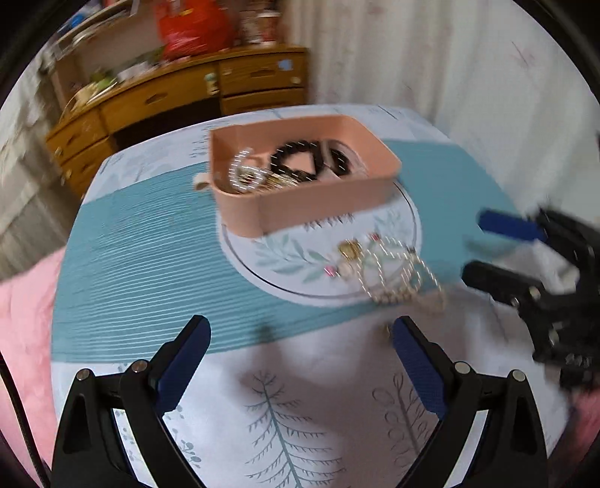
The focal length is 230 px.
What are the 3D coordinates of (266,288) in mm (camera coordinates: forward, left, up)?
(173, 24, -26)

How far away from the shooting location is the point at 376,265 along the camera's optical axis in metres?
0.186

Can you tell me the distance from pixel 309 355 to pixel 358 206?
0.458 feet

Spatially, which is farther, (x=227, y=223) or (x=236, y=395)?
(x=227, y=223)

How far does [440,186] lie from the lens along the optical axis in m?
0.252

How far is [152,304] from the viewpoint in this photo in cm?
16.1

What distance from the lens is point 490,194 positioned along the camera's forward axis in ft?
0.849

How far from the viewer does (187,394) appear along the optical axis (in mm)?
126

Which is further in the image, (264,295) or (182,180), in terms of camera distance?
(182,180)

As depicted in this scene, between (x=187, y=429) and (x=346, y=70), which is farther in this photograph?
(x=346, y=70)

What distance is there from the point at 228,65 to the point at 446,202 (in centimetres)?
83.4

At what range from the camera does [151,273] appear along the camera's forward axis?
0.176 meters

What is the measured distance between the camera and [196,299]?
16.6 cm

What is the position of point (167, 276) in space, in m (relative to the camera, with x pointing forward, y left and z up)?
(0.175, 0.113, -0.018)

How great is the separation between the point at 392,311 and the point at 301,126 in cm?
22.6

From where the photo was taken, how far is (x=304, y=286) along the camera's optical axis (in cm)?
17.5

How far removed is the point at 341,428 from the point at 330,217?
0.575 feet

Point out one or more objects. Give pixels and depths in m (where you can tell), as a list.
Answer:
- black bead bracelet (300, 152)
- pink tray (319, 205): 0.191 m
- pink cushion (23, 319)
- pearl necklace (394, 274)
